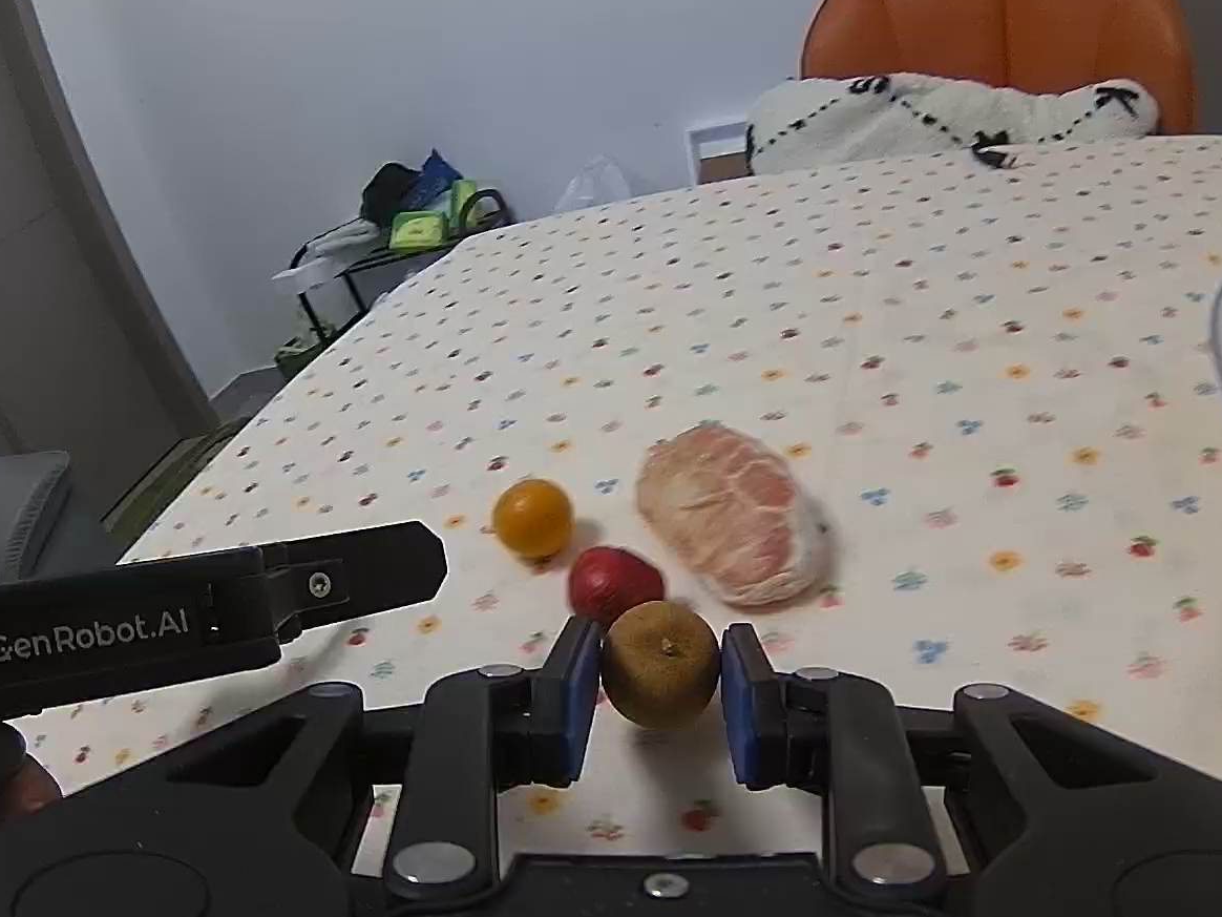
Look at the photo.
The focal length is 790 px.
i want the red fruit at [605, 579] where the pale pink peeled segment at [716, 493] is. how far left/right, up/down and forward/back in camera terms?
28 mm right, 19 mm up and 23 mm forward
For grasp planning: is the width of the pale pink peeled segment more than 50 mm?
no
